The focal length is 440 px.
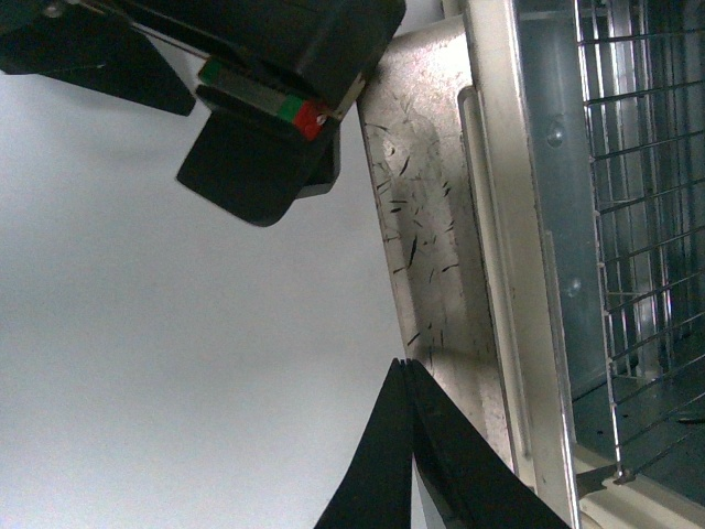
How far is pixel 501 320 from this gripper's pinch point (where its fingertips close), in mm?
30

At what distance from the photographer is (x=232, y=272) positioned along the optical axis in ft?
0.741

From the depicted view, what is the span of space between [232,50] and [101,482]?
0.723ft

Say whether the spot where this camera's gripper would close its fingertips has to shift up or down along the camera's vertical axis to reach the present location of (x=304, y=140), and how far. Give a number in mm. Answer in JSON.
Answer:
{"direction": "up", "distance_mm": 48}

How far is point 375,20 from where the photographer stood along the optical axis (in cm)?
7.5

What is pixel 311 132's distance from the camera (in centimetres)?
8.5

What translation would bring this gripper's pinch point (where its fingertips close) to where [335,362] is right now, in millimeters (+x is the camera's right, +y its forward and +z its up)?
(-18, 151, -30)

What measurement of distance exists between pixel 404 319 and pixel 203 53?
0.071 meters

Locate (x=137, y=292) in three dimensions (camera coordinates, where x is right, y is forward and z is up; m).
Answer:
(-0.104, 0.210, -0.011)

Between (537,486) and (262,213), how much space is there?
0.096 m

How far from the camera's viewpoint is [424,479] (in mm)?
81

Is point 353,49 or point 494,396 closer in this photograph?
point 353,49

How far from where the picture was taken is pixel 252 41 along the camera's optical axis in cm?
7.1

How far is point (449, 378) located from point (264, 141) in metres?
0.067

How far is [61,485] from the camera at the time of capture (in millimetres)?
204

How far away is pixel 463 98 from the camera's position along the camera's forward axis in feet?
0.294

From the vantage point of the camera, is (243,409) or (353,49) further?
(243,409)

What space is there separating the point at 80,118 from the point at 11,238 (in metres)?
0.060

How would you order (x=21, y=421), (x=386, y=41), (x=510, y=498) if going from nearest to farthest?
1. (x=510, y=498)
2. (x=386, y=41)
3. (x=21, y=421)

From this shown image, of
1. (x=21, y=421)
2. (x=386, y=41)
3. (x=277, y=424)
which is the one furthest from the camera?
(x=277, y=424)

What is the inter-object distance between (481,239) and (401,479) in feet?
0.172

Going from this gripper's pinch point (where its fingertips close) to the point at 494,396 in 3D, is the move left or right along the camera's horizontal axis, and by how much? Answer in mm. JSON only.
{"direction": "right", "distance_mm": 25}

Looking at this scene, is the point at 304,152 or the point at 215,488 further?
the point at 215,488

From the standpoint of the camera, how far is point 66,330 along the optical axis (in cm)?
20.0

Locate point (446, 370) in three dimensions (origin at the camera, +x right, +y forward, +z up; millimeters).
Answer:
(22, 103, -24)

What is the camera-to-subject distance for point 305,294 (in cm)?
24.1

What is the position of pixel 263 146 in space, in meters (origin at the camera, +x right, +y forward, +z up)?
(-0.018, 0.089, 0.025)
